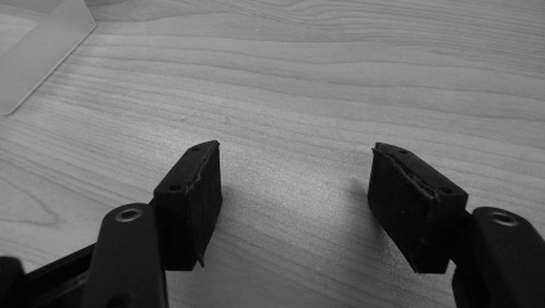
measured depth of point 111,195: 10.8 cm
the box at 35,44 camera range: 12.8 cm
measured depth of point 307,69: 14.0 cm
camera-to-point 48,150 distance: 11.7 cm
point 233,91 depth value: 13.3 cm
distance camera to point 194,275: 9.4 cm
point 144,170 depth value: 11.3 cm
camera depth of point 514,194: 10.8 cm
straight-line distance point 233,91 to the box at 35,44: 9.3 cm
